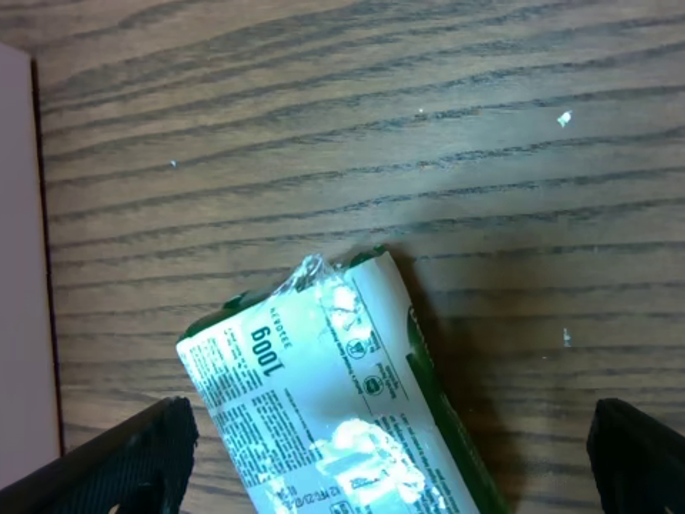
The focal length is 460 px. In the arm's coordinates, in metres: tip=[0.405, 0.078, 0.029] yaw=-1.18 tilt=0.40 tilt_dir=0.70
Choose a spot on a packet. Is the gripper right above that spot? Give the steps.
Packet: pixel (308, 364)
Spot straight below the gripper: (389, 410)
Gap right in the image ≈ -0.019 m
Gap up in the image ≈ 0.010 m
Image right, in the arm's axes = (cos(yaw), sin(yaw)) = (cos(-1.18), sin(-1.18)) = (0.381, -0.925)
Image up, in the arm's axes = (-sin(yaw), cos(yaw)) = (0.925, 0.381)
Move = gap right × image right + gap up × image up = -0.019 × (0.381, -0.925) + 0.010 × (0.925, 0.381) = (0.002, 0.021) m
New position = tip + move = (0.405, 0.078) + (0.002, 0.021) = (0.407, 0.099) m
Distance to move = √(0.002² + 0.021²) = 0.021 m
Lined up (within 0.02 m)? 0.021 ≥ 0.02, so no
